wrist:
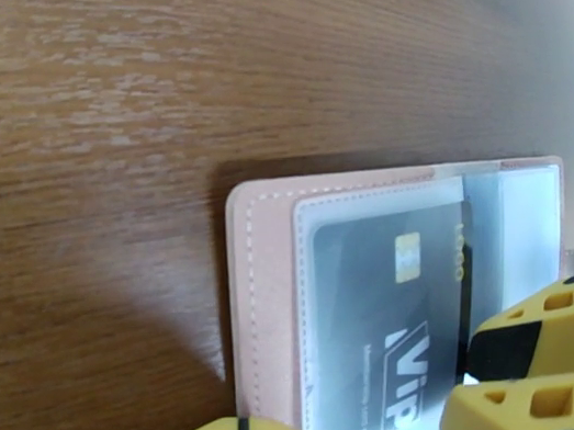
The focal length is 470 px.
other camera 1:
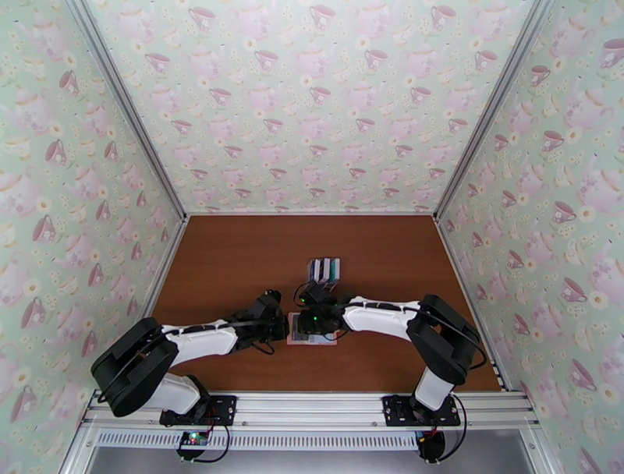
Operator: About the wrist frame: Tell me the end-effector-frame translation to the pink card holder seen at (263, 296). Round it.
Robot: right 0 centimeters / up 3 centimeters / forward 1 centimeter
